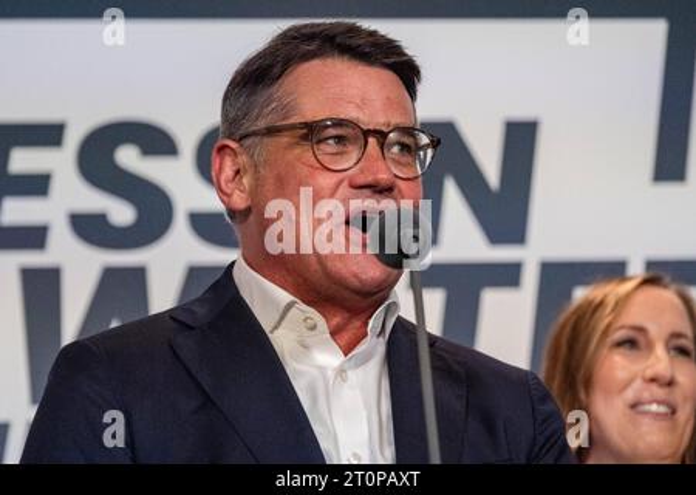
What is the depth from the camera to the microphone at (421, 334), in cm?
319.2
